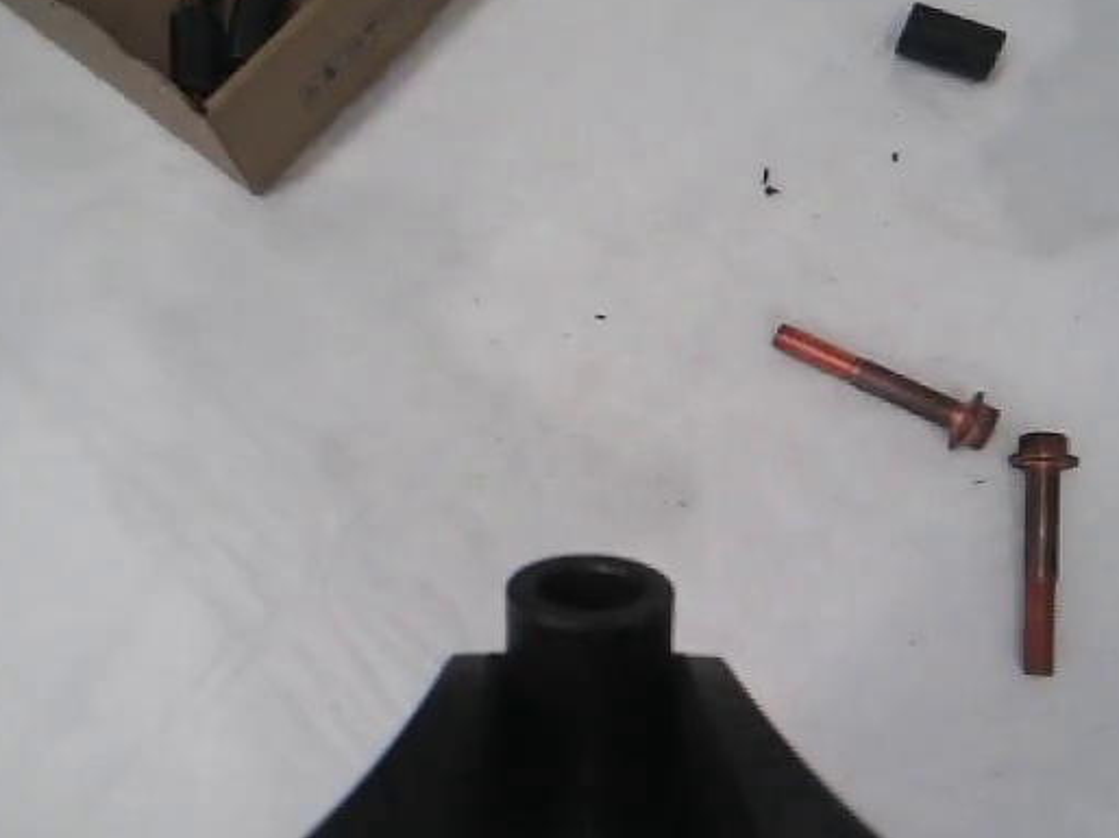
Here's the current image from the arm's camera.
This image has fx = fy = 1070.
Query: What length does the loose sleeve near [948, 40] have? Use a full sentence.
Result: In real life, the loose sleeve near [948, 40] is about 1.4 inches long.
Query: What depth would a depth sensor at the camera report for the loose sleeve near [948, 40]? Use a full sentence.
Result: The loose sleeve near [948, 40] lies at roughly 14.6 inches from the camera.
